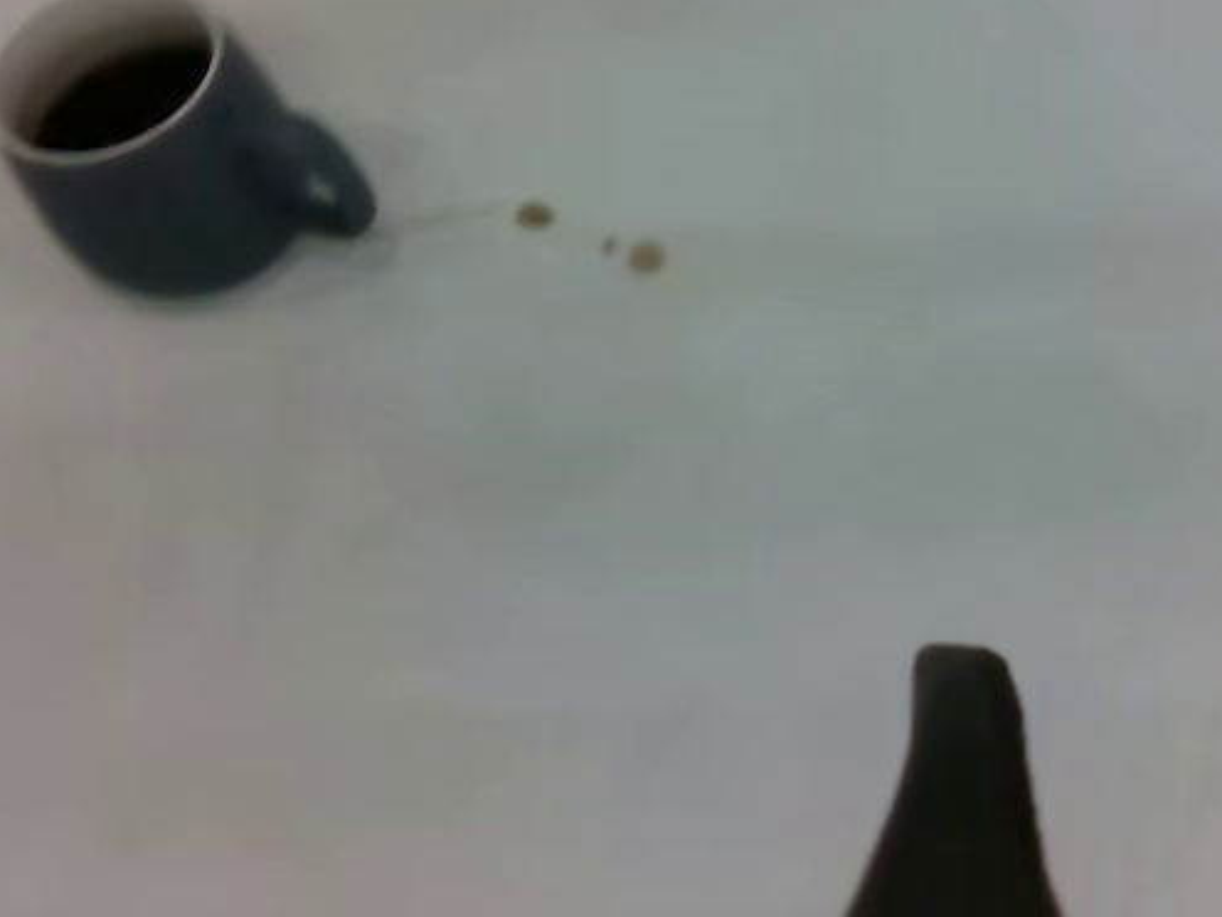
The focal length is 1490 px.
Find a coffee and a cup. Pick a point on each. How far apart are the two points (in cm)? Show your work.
Coffee: at (141, 89), depth ≈ 54.2 cm
Cup: at (151, 141), depth ≈ 49.7 cm
Difference in the image plane ≈ 3.3 cm
Depth difference = 54.2 - 49.7 = 4.5 cm
Distance = √(difference in the image plane² + depth difference²) = √(3.3² + 4.5²) = 5.6 cm
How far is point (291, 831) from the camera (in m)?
0.47
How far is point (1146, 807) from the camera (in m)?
0.47
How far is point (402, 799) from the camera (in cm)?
47.2
